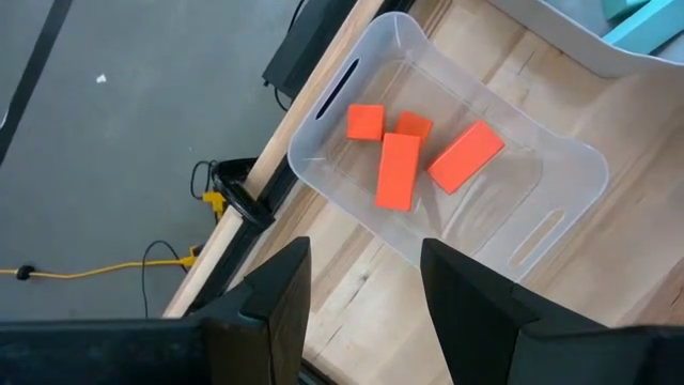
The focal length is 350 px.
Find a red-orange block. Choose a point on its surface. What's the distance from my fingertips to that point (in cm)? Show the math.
Where the fingertips would meet: at (376, 256), depth ≈ 11.0 cm
Red-orange block: at (476, 145), depth ≈ 28.2 cm
Ahead = object depth − fingertip depth = 28.2 − 11.0 = 17.2 cm
Right of the fingertips ≈ 9.8 cm
Down from the fingertips ≈ -6.0 cm
Distance = √(ahead² + right² + down²) = √(17.2² + 9.8² + (-6.0)²) = 20.7 cm
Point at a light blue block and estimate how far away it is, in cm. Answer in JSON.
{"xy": [654, 25], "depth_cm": 24.7}
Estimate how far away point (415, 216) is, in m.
0.330
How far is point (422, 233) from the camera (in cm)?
33.1
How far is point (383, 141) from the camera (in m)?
0.302
